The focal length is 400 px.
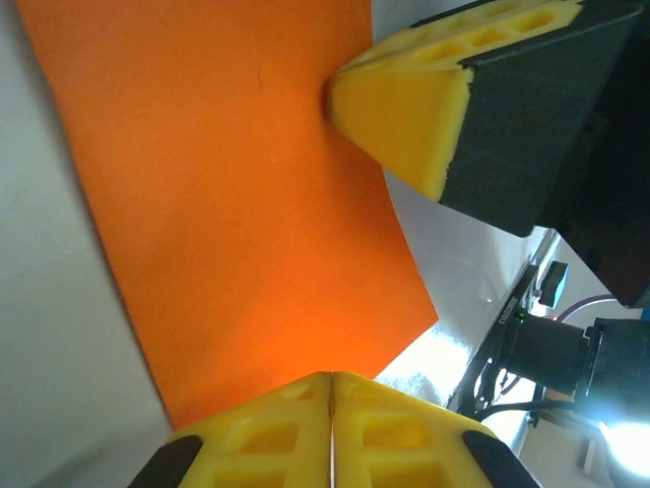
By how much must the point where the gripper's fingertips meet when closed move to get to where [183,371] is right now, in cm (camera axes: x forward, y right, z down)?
(0.3, -3.6, -0.4)

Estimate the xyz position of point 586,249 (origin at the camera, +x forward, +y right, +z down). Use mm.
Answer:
(118, 78, 2)

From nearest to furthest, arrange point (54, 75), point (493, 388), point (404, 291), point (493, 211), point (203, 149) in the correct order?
point (54, 75) → point (203, 149) → point (493, 211) → point (404, 291) → point (493, 388)

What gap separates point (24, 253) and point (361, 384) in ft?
0.216

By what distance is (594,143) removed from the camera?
10.8cm

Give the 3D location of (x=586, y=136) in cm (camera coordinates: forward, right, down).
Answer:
(10.6, 7.0, -2.9)

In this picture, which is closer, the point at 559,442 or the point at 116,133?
the point at 116,133

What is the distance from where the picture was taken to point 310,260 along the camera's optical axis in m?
0.127

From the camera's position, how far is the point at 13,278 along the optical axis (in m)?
0.065

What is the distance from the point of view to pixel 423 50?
10.3cm

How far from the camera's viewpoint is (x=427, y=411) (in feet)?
0.232

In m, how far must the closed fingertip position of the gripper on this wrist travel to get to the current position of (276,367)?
0.035

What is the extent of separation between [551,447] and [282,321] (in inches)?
94.27

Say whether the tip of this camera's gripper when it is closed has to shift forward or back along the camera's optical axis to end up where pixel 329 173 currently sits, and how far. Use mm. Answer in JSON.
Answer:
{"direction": "forward", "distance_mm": 31}

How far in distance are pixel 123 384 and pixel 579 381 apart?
0.366 meters

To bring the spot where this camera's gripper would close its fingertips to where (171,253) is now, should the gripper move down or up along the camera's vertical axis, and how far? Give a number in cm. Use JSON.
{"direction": "up", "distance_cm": 3.3}

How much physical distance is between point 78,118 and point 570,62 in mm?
99

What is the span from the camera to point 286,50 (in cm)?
10.0

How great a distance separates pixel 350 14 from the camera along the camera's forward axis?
11.6 centimetres

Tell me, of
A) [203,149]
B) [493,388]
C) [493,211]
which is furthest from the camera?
[493,388]

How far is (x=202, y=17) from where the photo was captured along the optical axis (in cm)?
8.1

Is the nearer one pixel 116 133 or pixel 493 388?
pixel 116 133

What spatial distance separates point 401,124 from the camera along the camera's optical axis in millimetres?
102

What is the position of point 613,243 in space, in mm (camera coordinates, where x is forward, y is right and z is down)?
(109, 79, 0)

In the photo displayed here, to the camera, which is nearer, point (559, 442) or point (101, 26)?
point (101, 26)

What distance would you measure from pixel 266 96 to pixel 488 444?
3.40 inches

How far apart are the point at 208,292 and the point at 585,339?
366 mm
